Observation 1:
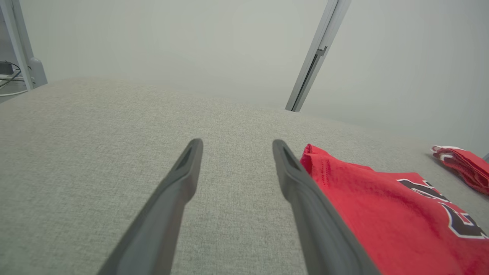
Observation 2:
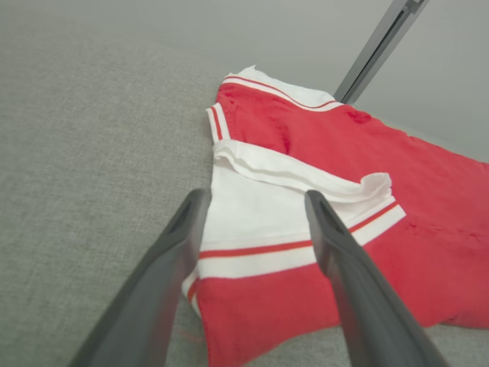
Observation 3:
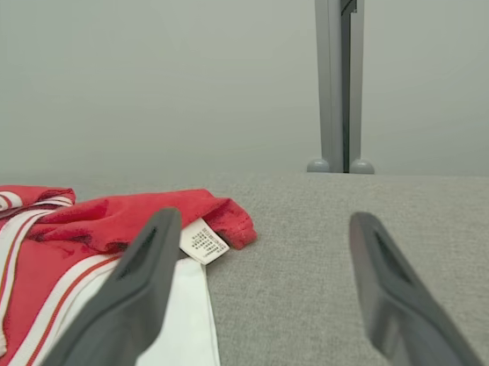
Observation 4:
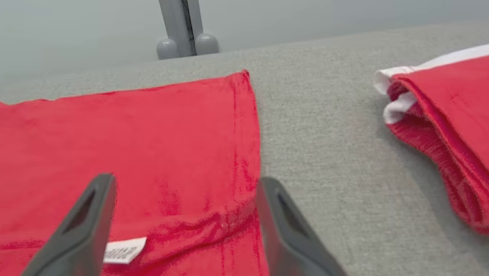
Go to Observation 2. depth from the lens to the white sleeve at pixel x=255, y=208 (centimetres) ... 16.7
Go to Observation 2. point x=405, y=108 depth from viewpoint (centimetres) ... 66.8
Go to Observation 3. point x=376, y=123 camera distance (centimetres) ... 66.6
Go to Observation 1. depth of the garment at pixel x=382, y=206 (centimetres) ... 20.2
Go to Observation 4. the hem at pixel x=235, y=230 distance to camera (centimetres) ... 17.7
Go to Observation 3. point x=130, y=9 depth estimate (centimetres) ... 69.2
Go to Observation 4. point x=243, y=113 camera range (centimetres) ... 26.3
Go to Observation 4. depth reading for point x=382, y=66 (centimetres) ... 30.8
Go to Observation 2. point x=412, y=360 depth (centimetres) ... 4.9
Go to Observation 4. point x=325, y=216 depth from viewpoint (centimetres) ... 19.8
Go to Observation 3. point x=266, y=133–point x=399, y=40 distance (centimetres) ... 24.7
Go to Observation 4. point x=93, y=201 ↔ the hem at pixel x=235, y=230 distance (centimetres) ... 10.0
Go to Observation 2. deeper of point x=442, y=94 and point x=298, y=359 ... point x=442, y=94
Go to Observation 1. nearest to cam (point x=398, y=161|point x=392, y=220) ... point x=392, y=220
